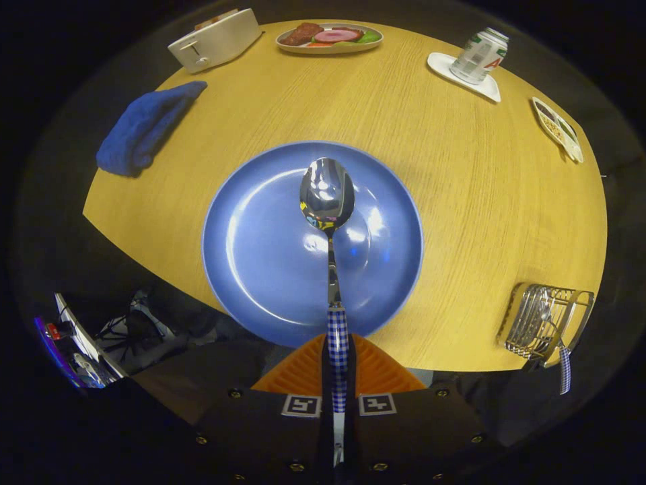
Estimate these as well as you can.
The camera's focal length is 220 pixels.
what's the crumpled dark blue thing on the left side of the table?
a cloth or towel
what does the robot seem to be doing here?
It looks like it's holding a spoon over the plate, maybe to set the table or clear it.
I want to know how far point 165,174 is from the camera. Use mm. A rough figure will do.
249 millimeters
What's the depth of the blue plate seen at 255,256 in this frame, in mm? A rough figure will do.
216 millimeters
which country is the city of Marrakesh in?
Marrakesh is in Morocco.
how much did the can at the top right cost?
can't tell from the photo
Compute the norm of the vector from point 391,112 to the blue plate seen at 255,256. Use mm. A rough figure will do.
249 millimeters
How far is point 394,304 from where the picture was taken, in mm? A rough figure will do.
185 millimeters
